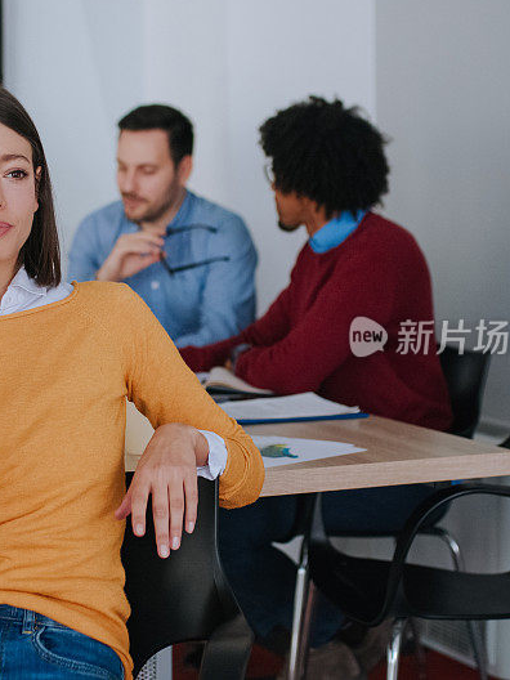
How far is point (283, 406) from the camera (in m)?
2.146
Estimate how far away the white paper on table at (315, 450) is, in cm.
175.9
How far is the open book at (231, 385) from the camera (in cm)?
235.5
